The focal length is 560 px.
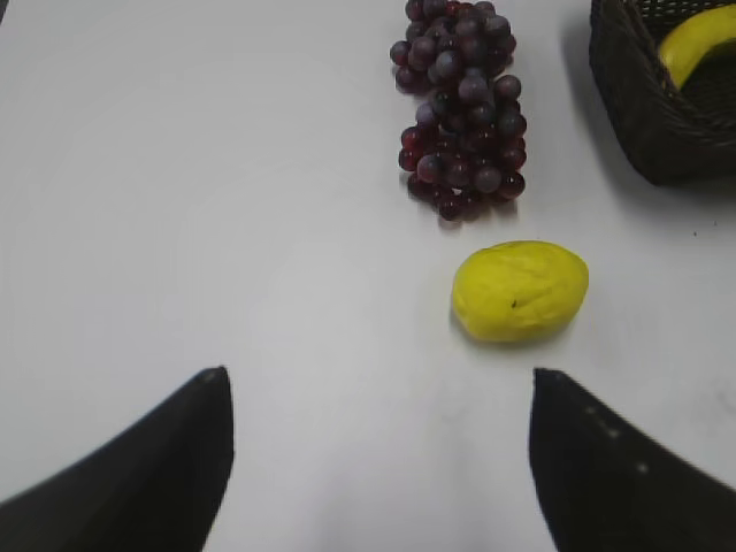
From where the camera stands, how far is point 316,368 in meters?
0.37

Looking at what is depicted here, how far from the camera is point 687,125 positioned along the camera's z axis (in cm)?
32.6

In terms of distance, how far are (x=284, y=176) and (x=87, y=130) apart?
0.16 meters

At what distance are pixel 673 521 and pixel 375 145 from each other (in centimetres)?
38.5

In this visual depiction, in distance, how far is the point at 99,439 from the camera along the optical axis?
1.163 feet

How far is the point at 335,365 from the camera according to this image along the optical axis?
370 millimetres

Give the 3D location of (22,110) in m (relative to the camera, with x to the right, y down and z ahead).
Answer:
(-0.274, -0.117, 0.448)

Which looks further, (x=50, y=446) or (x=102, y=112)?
(x=102, y=112)

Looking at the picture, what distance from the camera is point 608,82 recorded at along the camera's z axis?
416 millimetres

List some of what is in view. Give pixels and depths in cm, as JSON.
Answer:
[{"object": "banana", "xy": [695, 44], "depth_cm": 40.7}]

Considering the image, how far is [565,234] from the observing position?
40.3cm

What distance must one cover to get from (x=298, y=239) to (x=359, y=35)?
19.1cm

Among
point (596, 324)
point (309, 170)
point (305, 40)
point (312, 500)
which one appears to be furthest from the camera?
point (305, 40)

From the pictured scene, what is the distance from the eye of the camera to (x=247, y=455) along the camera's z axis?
0.35 metres

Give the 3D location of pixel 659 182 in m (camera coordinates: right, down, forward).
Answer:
(0.207, -0.056, 0.409)

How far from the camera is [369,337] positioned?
0.38 meters

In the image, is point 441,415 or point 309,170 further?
point 309,170

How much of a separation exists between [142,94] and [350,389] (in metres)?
0.29
